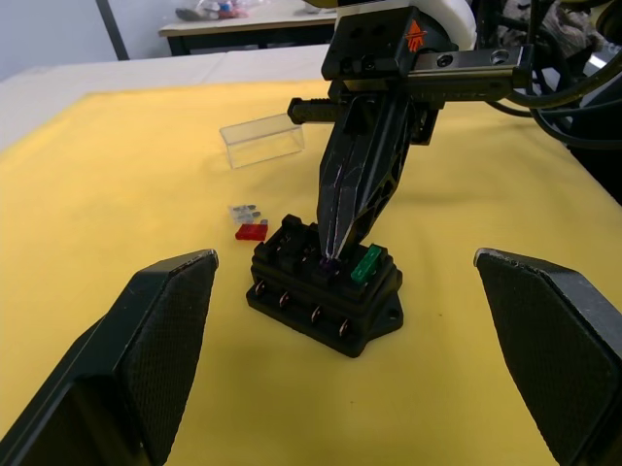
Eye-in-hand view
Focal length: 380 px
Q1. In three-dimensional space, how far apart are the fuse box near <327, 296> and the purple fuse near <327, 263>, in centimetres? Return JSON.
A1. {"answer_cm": 1.4}

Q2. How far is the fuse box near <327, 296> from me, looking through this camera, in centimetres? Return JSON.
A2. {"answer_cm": 16.7}

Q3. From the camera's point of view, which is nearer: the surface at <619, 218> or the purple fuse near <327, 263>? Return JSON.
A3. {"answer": "purple fuse near <327, 263>"}

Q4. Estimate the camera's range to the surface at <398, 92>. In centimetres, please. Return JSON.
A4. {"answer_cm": 15.6}

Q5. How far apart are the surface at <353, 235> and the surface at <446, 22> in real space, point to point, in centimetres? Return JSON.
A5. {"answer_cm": 9.4}

